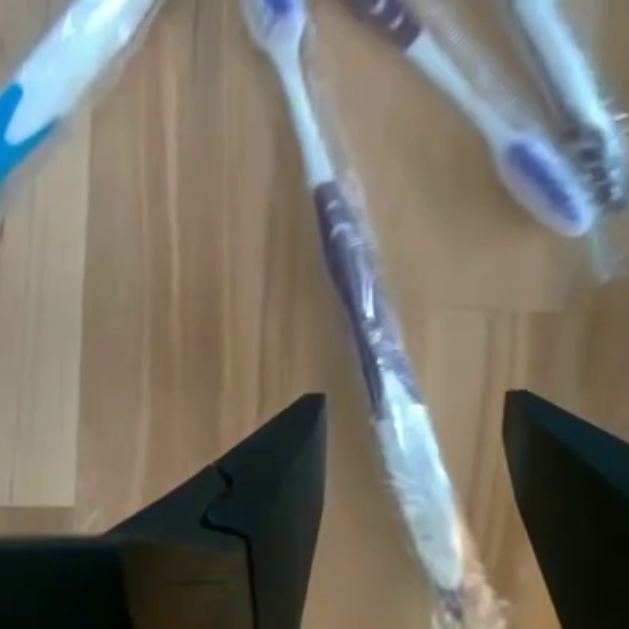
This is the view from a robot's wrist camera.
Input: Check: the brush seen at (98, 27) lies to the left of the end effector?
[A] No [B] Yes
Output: B
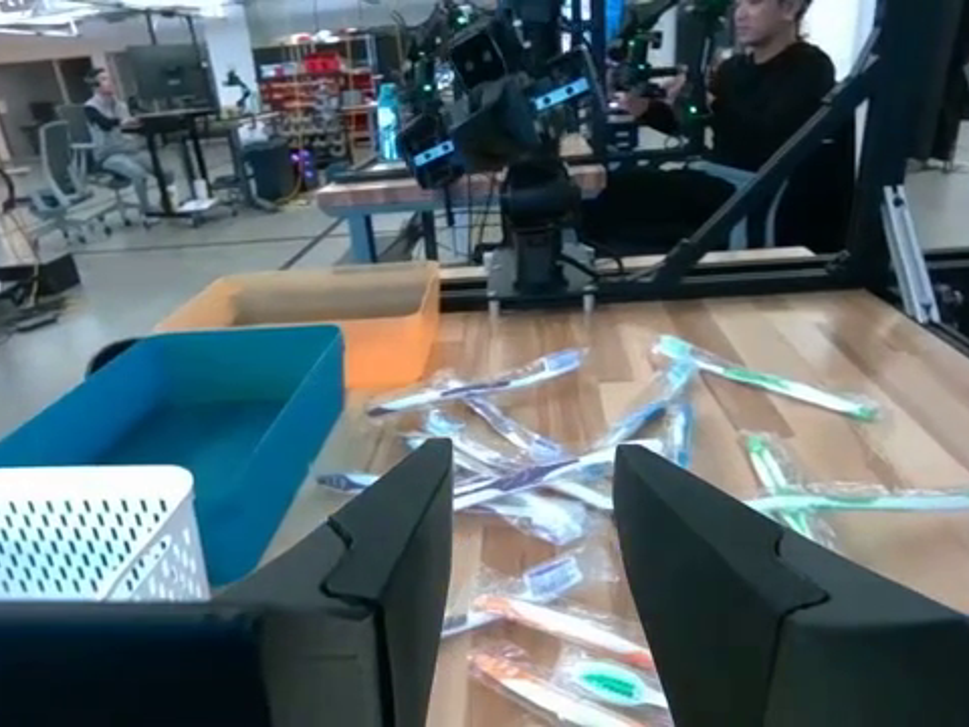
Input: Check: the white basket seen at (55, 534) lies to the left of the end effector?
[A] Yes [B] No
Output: A
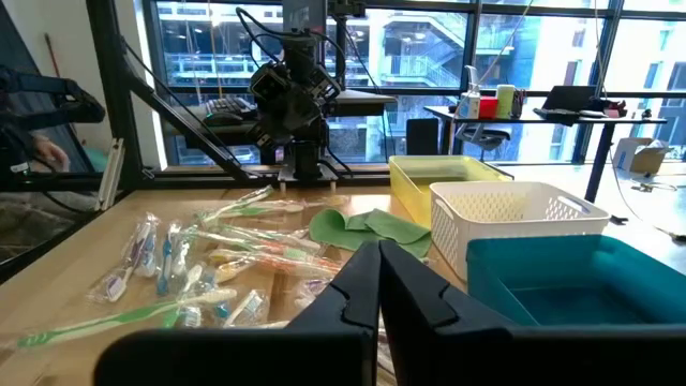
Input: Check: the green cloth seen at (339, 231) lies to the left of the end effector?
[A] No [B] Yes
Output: B
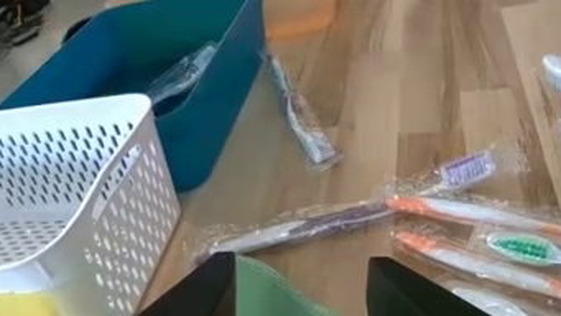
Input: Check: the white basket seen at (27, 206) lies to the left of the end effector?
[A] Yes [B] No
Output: A
